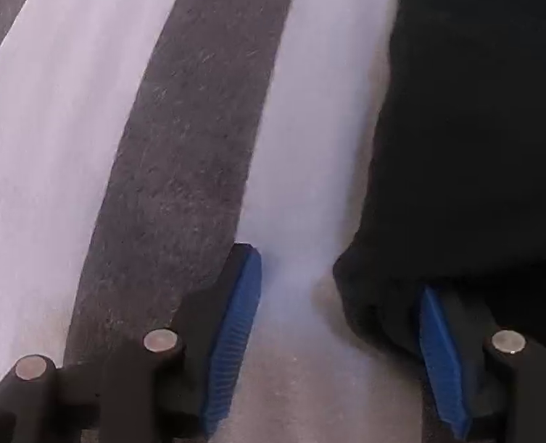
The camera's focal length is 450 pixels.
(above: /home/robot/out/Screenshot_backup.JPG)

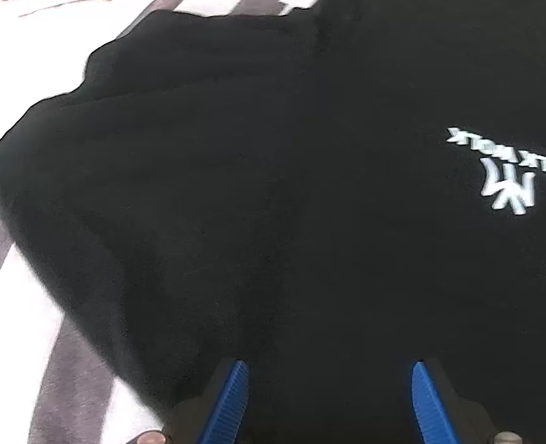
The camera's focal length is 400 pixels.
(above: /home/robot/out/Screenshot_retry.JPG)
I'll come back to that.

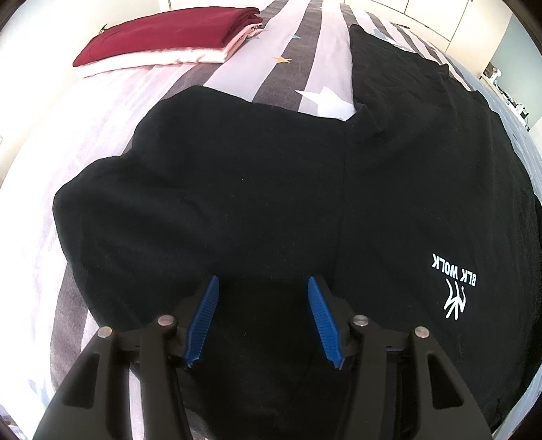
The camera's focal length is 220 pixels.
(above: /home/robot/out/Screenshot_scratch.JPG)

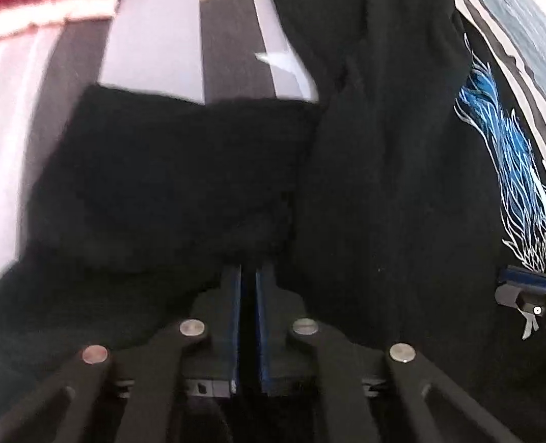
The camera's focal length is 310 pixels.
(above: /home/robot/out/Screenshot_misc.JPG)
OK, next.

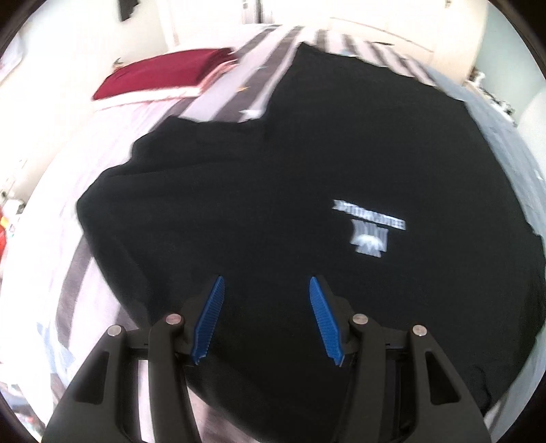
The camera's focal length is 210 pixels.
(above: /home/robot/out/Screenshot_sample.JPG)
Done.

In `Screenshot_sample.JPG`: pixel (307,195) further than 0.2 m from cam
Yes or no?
no
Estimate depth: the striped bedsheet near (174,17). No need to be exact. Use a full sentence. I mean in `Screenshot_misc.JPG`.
The distance from the camera to the striped bedsheet near (174,17) is 0.14 m.
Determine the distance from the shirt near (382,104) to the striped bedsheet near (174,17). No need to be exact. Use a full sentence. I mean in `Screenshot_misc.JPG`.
distance from the shirt near (382,104) to the striped bedsheet near (174,17) is roughly 0.13 m
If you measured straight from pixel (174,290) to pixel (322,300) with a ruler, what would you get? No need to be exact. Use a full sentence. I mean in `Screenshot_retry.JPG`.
Pixel (322,300) lies at a distance from pixel (174,290) of about 0.05 m.
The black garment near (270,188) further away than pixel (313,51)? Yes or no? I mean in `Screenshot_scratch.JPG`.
no
